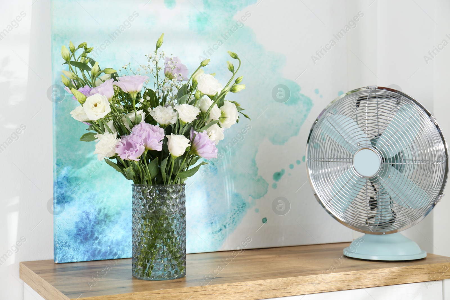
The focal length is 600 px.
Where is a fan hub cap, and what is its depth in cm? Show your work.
Position in the image: (366, 162)
Endpoints: (365, 148), (369, 176)
Size in pixels = sqrt((369 - 365)^2 + (176 - 148)^2) = 28 px
True size: about 6.5 cm
Distance from the camera = focal length * true size / size in pixels = 600 * 6.5 / 28 = 139.3 cm
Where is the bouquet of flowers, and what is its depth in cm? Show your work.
Position in the image: (152, 113)
Endpoints: (65, 87), (247, 117)
Size in pixels = sqrt((247 - 65)^2 + (117 - 87)^2) = 184 px
True size: about 36.5 cm
Distance from the camera = focal length * true size / size in pixels = 600 * 36.5 / 184 = 119.0 cm
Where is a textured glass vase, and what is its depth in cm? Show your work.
Position in the image: (159, 232)
Endpoints: (158, 279), (159, 185)
Size in pixels = sqrt((159 - 158)^2 + (279 - 185)^2) = 94 px
True size: about 18.8 cm
Distance from the camera = focal length * true size / size in pixels = 600 * 18.8 / 94 = 120.0 cm
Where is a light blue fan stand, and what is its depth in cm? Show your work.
Position in the image: (380, 241)
Endpoints: (360, 149), (389, 260)
Size in pixels = sqrt((389 - 360)^2 + (260 - 149)^2) = 115 px
True size: about 25.6 cm
Distance from the camera = focal length * true size / size in pixels = 600 * 25.6 / 115 = 133.6 cm
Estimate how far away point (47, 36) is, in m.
1.39
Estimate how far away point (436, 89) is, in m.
1.51
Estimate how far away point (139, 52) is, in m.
1.44
